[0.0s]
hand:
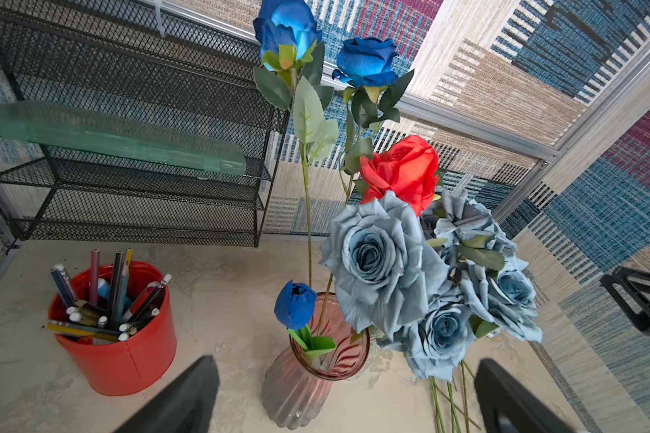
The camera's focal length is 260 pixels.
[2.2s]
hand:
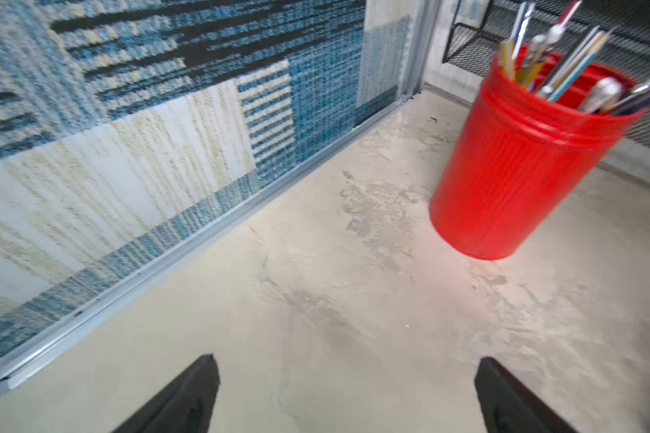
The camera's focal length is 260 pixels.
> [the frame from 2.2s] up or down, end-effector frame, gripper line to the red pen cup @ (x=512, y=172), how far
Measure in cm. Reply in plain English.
The up/down offset of the red pen cup @ (x=512, y=172) from the tool axis, in the end effector's frame, is 3.2 centimetres up.
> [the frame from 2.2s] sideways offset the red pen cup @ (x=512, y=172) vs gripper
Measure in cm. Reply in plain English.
To be in line with the red pen cup @ (x=512, y=172), the fingertips should slide 12.2 centimetres to the right.
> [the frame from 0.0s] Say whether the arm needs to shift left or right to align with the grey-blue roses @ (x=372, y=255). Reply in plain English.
Aligning the TCP with the grey-blue roses @ (x=372, y=255) requires a shift to the right.
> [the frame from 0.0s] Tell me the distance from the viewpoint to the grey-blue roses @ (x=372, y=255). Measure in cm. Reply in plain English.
The camera depth at the grey-blue roses @ (x=372, y=255) is 18.6 centimetres.
